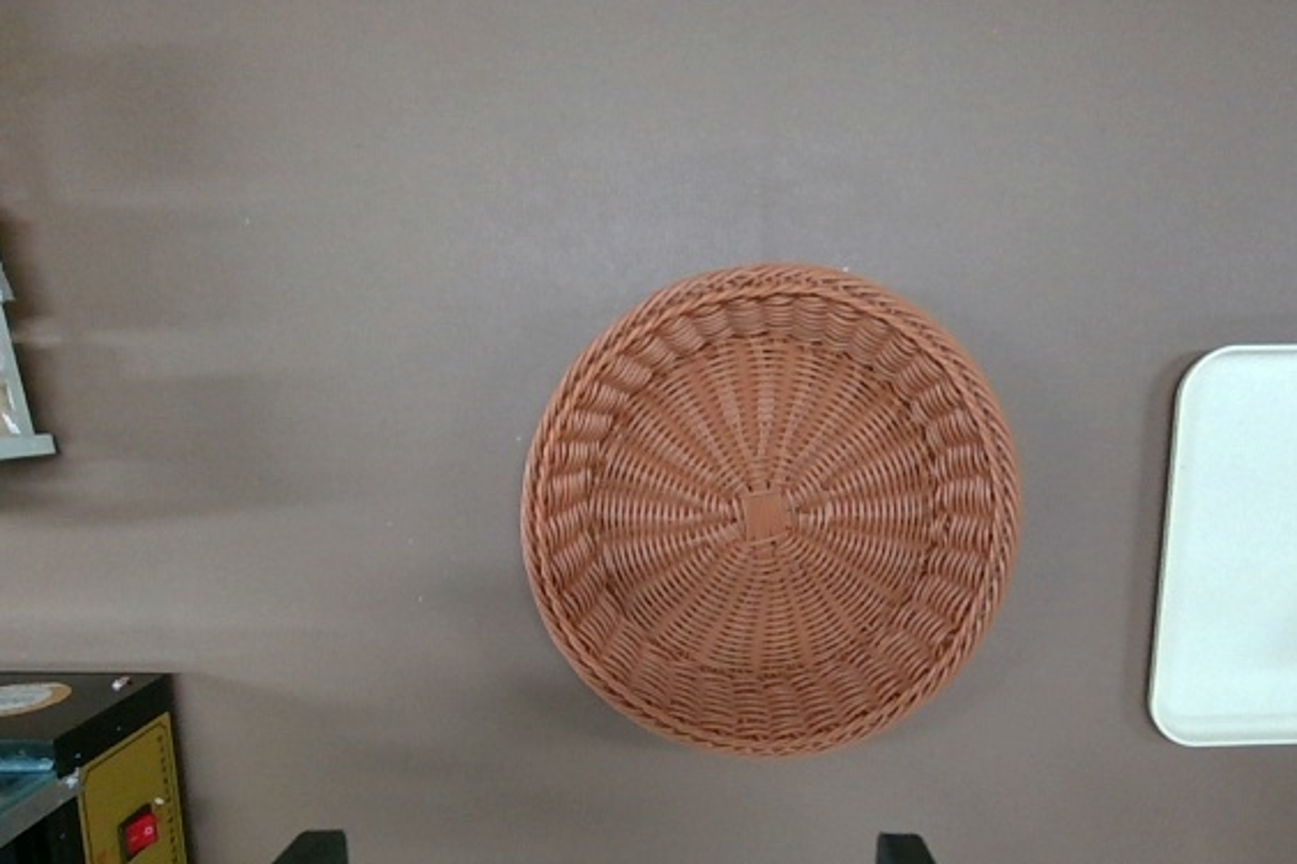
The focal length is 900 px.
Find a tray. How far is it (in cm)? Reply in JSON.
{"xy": [1282, 551], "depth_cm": 58.5}
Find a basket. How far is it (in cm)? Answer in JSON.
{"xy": [768, 505], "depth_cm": 56.4}
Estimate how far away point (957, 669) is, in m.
0.542
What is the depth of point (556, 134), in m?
0.531
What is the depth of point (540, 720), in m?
0.604
